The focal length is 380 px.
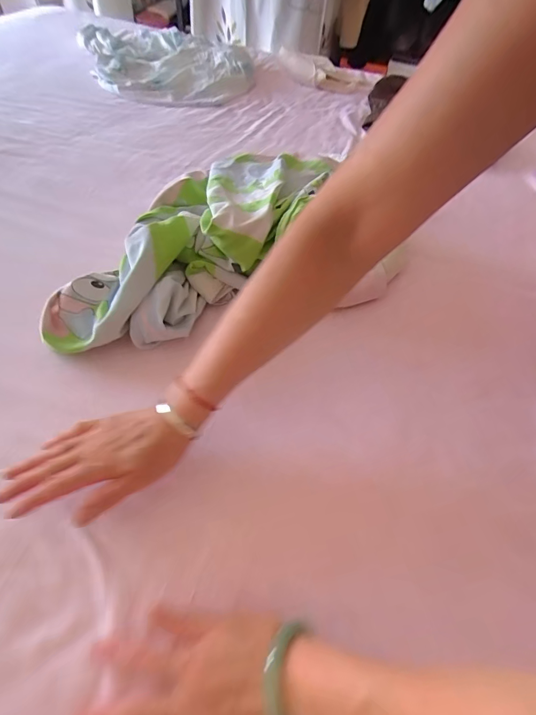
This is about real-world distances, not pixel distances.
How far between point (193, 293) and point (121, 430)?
246 millimetres

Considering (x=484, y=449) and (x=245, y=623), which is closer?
(x=245, y=623)

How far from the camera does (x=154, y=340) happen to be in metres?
0.488

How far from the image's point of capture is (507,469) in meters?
0.432

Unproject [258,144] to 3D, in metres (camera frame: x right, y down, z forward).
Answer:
(-0.021, -0.488, 0.872)

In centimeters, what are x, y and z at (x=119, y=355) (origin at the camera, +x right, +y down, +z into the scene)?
(-18.8, -0.2, 48.2)

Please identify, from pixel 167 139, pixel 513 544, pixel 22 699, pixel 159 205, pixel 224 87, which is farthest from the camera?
pixel 224 87

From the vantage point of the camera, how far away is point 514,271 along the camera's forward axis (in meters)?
0.635

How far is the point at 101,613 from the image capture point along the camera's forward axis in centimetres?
32.3

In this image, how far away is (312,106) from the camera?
3.339 ft

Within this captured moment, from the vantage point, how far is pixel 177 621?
12.06 inches

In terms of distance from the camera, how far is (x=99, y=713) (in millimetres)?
283

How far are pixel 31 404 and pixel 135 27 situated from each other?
1.327 metres

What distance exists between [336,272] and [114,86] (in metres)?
0.964

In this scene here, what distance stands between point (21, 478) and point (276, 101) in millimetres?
1049

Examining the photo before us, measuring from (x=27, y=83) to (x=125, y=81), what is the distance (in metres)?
0.220

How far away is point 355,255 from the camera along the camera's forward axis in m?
0.302

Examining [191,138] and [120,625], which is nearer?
[120,625]

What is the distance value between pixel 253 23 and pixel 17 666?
2527 millimetres

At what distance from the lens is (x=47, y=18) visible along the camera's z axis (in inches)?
42.23

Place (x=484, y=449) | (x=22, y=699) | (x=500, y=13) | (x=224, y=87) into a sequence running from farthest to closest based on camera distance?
1. (x=224, y=87)
2. (x=484, y=449)
3. (x=22, y=699)
4. (x=500, y=13)

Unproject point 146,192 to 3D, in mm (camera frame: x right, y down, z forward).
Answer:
(-232, -315, 726)

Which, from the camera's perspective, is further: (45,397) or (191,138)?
(191,138)
